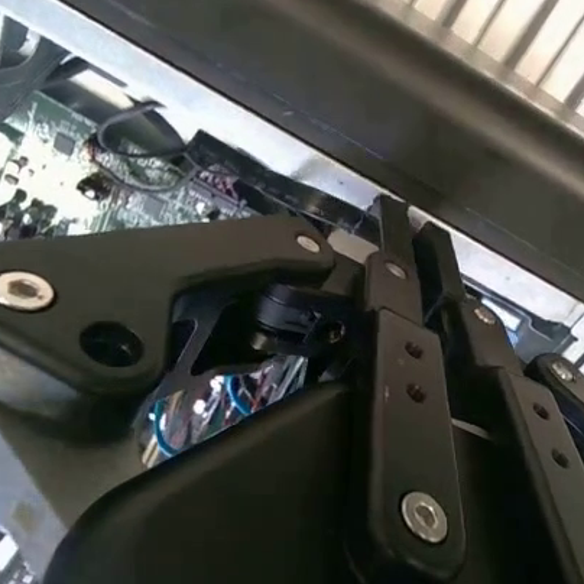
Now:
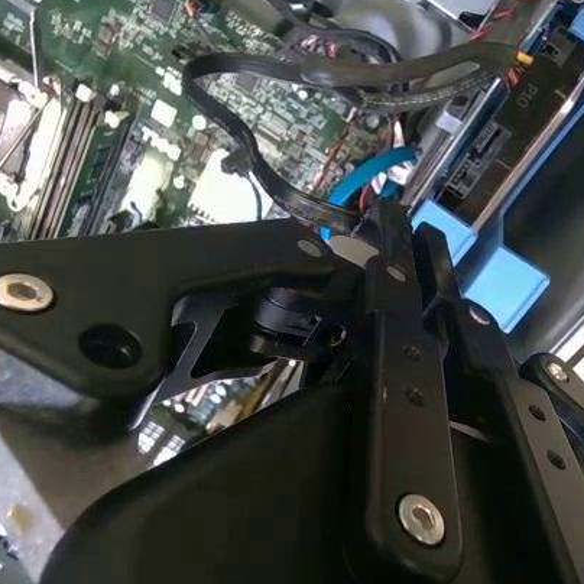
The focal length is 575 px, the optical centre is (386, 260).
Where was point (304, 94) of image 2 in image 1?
[208, 219]
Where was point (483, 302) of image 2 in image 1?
hidden
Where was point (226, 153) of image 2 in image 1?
hidden
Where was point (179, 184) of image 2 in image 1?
hidden
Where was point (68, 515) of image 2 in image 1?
on the gripper
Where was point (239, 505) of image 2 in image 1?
on the gripper
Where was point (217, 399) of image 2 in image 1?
hidden
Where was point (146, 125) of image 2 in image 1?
hidden
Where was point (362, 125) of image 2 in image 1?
hidden
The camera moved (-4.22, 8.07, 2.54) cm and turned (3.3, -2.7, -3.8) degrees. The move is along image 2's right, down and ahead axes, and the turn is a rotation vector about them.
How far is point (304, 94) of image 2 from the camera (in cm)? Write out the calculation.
In image 1: (208, 219)
Lens distortion: small
Corrected for the turn = (208, 219) rotated by (-3.3, 2.7, 3.8) degrees = (240, 242)
Disparity in y = 242 − 94 = 148 px
Pixels from centre = 242 − 260 = -18 px
Depth = (focal length × move down − pixels from centre × move ahead) / disparity = (575 × 8.07 − (-18) × 2.54) / 148 = (4640.25 − (-45.72)) / 148 = 4685.97 / 148 = 31.7 cm
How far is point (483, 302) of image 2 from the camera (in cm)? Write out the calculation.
In image 1: hidden, so can't triangulate
Depth by eye ≈ 20.1 cm
